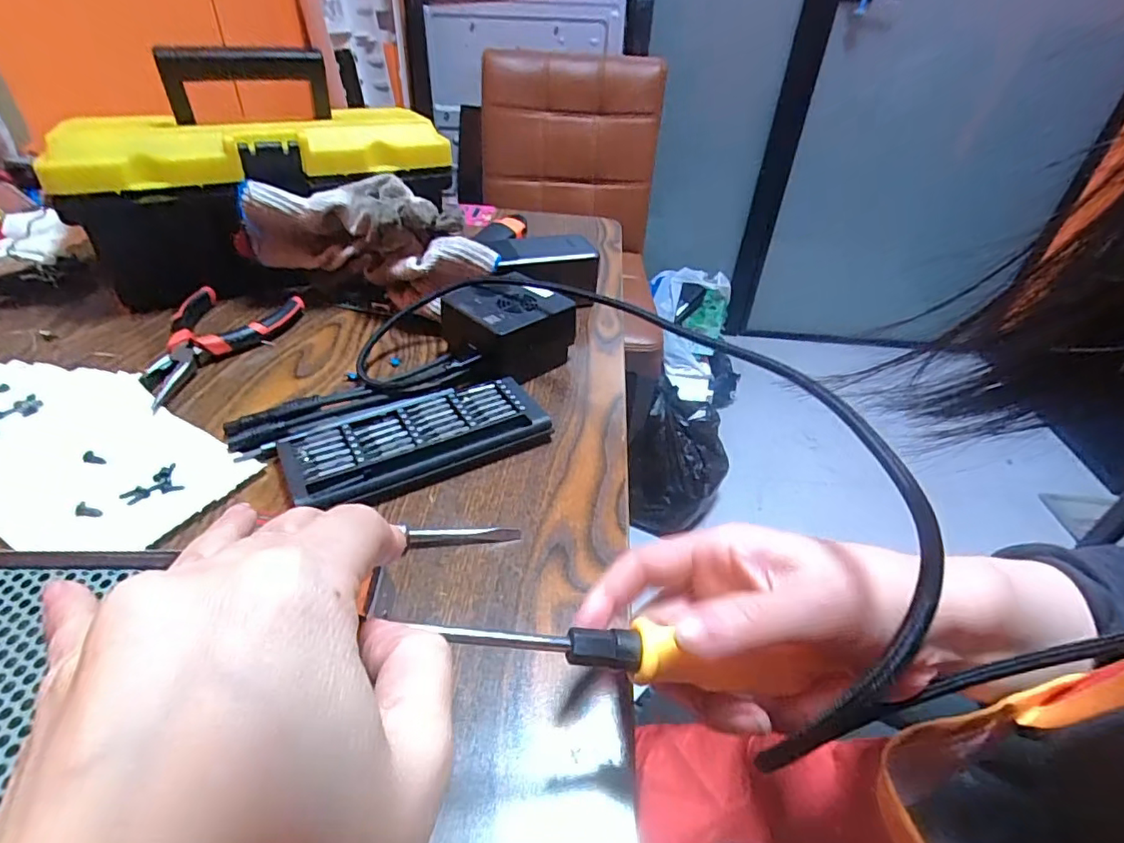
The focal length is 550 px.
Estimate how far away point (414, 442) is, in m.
0.338
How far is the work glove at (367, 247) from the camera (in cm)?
46.4
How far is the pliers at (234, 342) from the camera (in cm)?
42.2
